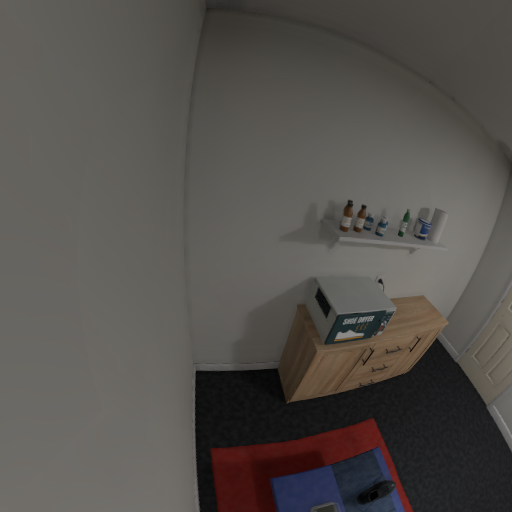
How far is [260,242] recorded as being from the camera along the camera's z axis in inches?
49.78

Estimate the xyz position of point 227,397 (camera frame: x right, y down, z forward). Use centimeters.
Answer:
(-23.2, 115.3, 159.6)

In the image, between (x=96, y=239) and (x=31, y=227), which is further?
(x=96, y=239)

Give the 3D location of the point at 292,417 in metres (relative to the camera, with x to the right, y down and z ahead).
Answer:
(0.292, 1.292, 1.484)

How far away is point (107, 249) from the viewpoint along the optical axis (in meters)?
0.290

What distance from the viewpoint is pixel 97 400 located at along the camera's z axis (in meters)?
0.211

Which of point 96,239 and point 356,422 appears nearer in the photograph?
point 96,239

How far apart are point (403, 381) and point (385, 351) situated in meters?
0.911

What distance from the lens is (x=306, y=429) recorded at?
138.8 centimetres

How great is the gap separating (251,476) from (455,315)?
2.938 meters

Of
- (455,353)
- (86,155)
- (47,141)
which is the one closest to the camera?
(47,141)

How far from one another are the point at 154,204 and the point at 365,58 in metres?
1.283

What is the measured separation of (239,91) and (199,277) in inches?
40.68

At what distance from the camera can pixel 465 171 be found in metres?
1.196

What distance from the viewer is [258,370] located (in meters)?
1.877

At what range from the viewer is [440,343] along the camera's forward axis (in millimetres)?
2231

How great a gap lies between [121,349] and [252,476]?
1.518 m

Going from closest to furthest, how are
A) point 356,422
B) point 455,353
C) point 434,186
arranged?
point 434,186
point 356,422
point 455,353

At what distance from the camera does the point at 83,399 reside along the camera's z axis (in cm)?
17.8

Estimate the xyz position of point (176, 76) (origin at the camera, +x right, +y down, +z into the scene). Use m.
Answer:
(-0.245, -0.554, 0.517)

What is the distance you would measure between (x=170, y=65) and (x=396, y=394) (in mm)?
2752

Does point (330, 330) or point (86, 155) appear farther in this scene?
point (330, 330)

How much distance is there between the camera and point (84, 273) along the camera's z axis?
0.223 m
